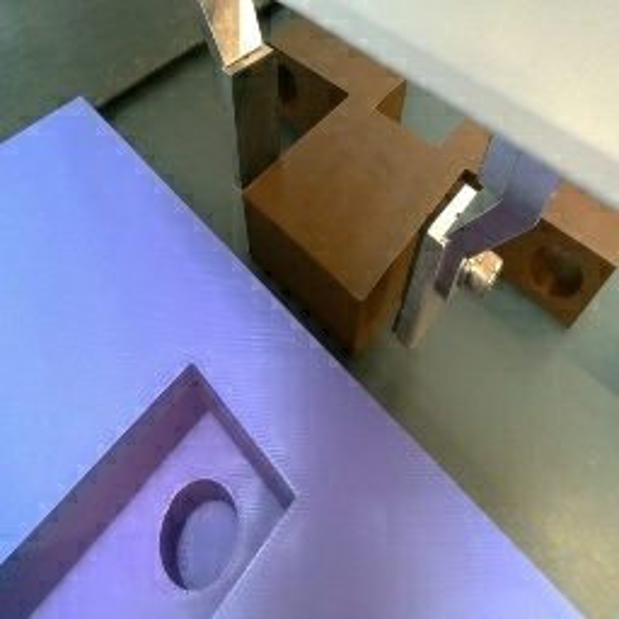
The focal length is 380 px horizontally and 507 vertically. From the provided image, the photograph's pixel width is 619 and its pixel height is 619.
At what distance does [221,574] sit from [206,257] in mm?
62

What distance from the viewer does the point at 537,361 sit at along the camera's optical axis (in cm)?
14.9

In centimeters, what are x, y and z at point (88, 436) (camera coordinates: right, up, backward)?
(-4.6, -2.0, -8.1)

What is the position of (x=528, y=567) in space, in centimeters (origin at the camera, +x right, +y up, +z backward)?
(4.1, -3.5, -6.9)

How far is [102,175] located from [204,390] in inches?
2.58

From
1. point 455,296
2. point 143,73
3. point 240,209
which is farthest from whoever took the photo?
point 143,73

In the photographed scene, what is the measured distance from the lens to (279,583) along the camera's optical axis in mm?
68

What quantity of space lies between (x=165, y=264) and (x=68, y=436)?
39 mm

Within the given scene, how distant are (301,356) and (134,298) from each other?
45 mm

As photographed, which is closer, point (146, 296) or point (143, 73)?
point (146, 296)

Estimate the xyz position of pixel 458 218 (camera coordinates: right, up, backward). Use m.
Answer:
(0.045, 0.020, -0.108)

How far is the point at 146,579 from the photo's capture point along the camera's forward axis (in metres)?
0.087

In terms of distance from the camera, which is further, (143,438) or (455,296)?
(455,296)

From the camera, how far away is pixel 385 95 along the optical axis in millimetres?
178

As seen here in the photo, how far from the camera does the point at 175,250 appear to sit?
4.09 inches

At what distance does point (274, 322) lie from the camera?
93mm

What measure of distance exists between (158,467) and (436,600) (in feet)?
0.225

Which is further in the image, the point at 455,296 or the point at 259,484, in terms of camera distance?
the point at 455,296

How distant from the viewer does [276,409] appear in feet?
0.272

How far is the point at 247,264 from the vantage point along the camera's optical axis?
173 mm

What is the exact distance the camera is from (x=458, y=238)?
0.354 ft

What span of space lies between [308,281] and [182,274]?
5.6 cm

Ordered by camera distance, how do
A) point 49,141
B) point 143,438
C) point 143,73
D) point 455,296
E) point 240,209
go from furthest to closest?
point 143,73, point 240,209, point 455,296, point 49,141, point 143,438
